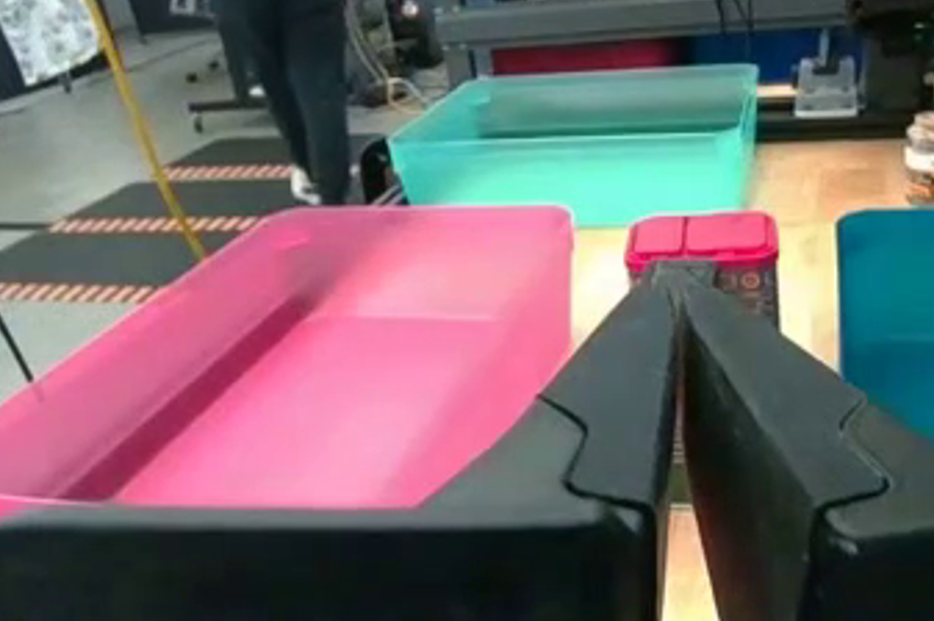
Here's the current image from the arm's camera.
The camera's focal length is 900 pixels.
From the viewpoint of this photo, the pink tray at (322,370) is 0.480 m away.
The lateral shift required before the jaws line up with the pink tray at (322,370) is 0.153 m left.
